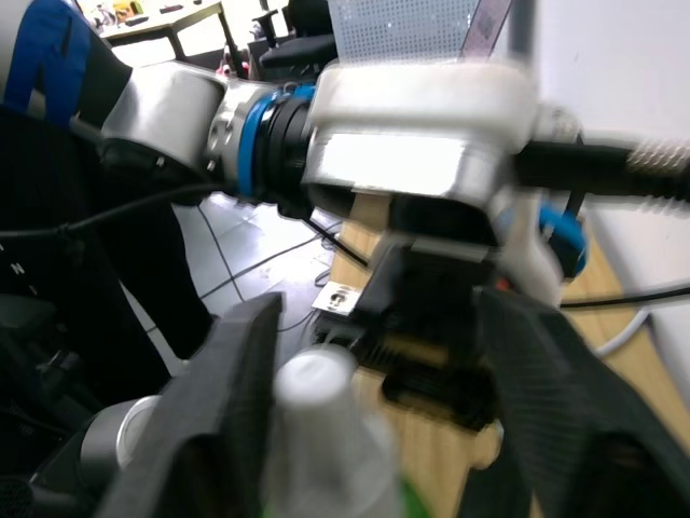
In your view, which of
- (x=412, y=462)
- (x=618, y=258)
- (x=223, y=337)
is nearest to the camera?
(x=223, y=337)

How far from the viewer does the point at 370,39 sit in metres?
0.992

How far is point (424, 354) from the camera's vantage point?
0.130 meters

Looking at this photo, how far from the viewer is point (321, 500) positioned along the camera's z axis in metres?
0.086

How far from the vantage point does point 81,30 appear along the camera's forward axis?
0.692 feet

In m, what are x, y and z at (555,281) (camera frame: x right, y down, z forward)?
(0.077, 0.008, 0.153)

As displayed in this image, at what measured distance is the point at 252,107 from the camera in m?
0.214

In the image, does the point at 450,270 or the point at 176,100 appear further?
the point at 176,100

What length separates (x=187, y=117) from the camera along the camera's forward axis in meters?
0.220

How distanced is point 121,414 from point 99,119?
0.242m

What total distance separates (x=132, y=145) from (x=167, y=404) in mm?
193

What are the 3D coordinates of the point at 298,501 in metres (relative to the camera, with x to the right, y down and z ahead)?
(-0.010, 0.049, 0.086)

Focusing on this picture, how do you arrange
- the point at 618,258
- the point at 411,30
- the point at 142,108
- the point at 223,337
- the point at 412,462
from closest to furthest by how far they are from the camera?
the point at 223,337, the point at 142,108, the point at 412,462, the point at 618,258, the point at 411,30

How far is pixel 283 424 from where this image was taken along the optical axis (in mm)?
83

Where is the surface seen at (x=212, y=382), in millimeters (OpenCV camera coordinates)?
(-20, 19, 65)

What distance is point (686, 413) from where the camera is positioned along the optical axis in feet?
0.985

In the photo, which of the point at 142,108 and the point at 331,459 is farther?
the point at 142,108

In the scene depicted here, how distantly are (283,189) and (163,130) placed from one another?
0.071m

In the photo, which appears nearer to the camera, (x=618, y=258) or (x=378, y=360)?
(x=378, y=360)

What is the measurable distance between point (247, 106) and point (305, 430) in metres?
0.180

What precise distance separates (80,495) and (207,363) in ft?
1.140

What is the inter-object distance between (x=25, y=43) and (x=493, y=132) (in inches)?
8.86

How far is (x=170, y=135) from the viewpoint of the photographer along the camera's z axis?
0.714 feet
